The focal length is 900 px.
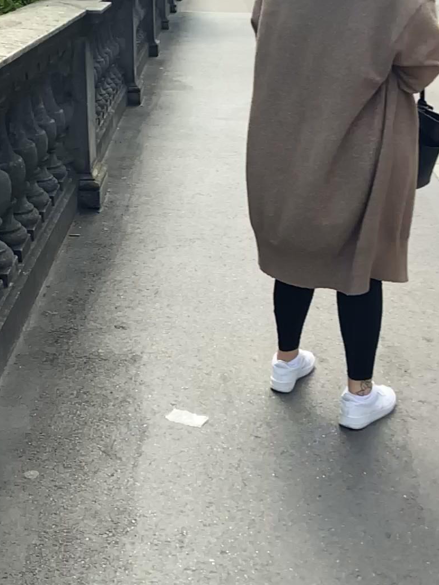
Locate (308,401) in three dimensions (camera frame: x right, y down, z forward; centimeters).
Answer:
(28, 34, 288)

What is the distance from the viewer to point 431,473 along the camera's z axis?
258 cm

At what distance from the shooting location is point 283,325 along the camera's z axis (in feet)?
9.04

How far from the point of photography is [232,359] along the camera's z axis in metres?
3.14

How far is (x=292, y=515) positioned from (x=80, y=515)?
53 centimetres

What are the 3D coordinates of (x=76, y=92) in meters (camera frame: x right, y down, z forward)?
(-0.77, -1.07, 4.73)

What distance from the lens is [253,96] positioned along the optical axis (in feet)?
8.22

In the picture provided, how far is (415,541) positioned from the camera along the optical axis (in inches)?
90.5

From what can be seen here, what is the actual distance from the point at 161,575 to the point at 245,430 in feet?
2.18

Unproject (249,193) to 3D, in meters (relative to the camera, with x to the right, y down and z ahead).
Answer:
(0.09, -0.28, 2.59)

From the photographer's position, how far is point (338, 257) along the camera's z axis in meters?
2.61

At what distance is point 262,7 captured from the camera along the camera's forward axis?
8.10 ft

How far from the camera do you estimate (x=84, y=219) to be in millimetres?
4557

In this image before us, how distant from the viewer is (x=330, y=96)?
2361mm

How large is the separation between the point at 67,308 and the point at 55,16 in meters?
1.33
